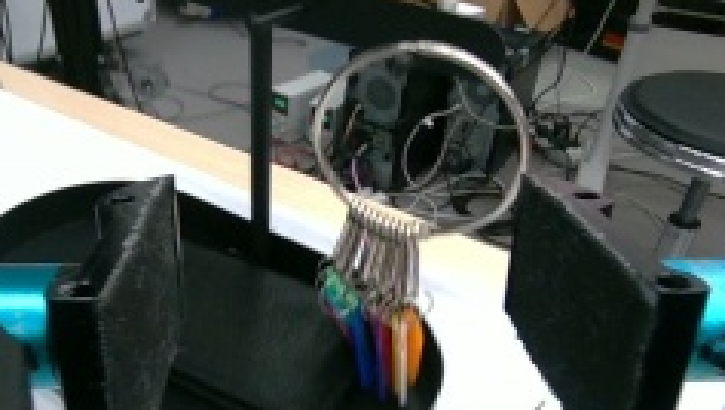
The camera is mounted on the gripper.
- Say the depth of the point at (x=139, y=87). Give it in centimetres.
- Estimated at 221.7cm.
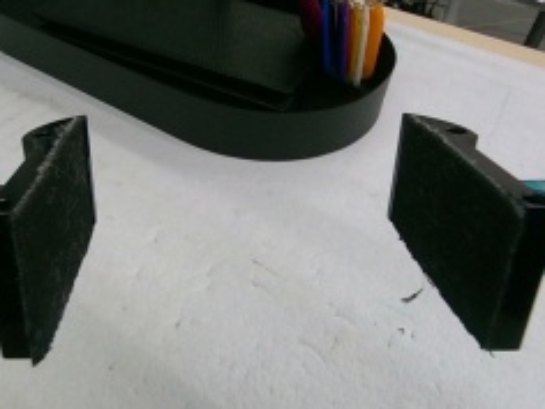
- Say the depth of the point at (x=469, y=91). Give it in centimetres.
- Estimated at 33.5cm.
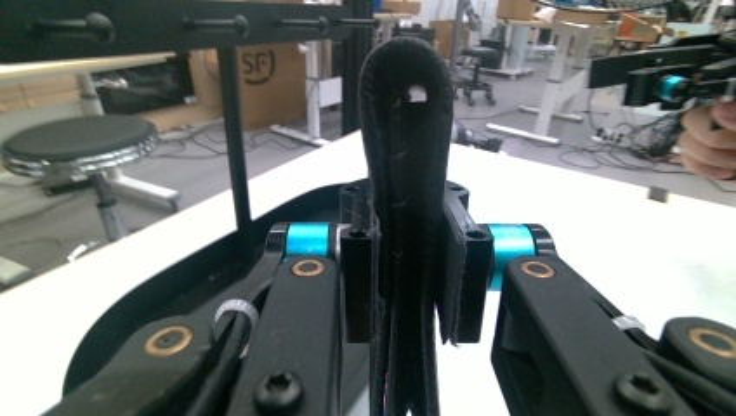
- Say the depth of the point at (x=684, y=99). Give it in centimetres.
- Estimated at 25.2cm.
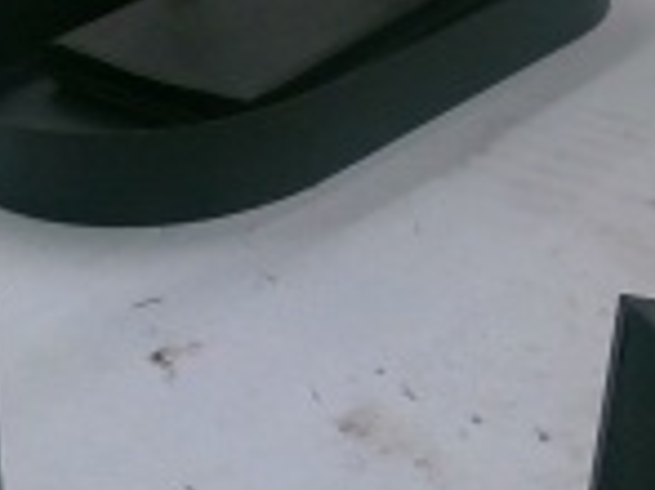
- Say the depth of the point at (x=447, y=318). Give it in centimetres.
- Estimated at 24.2cm.
